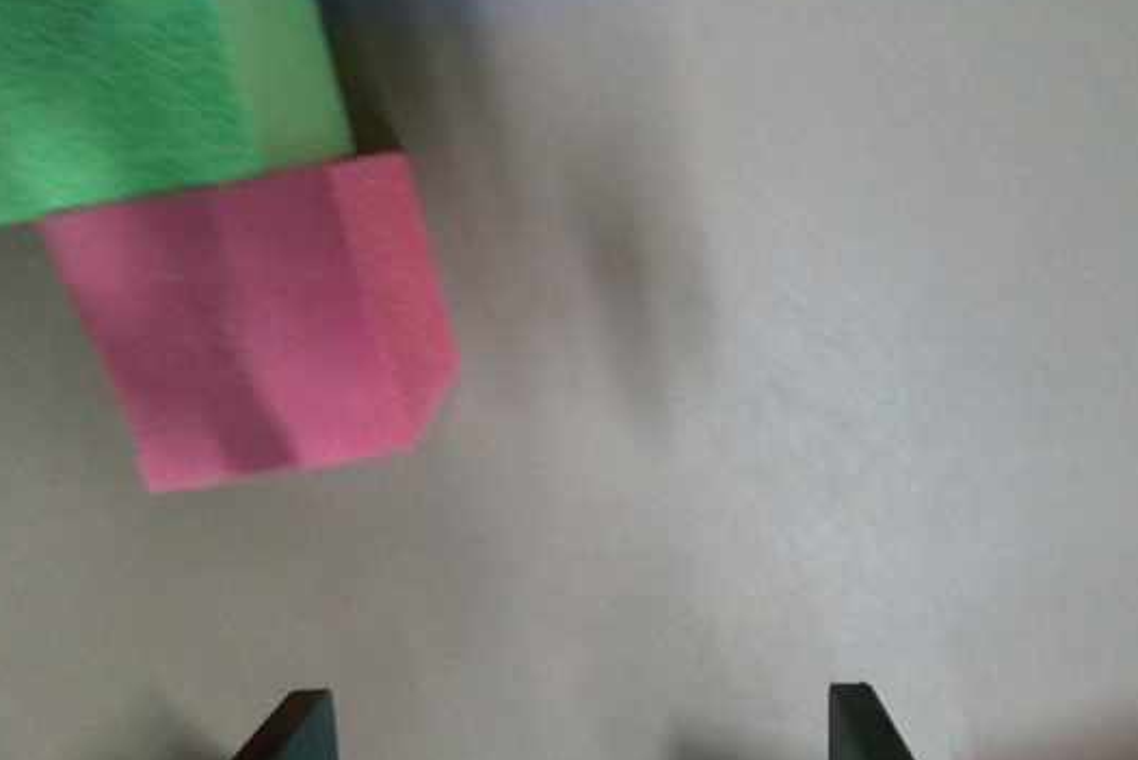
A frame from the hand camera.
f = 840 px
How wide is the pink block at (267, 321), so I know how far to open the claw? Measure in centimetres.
7.6 cm
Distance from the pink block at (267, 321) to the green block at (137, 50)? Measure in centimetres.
5.2 cm
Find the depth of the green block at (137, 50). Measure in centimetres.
14.5 cm
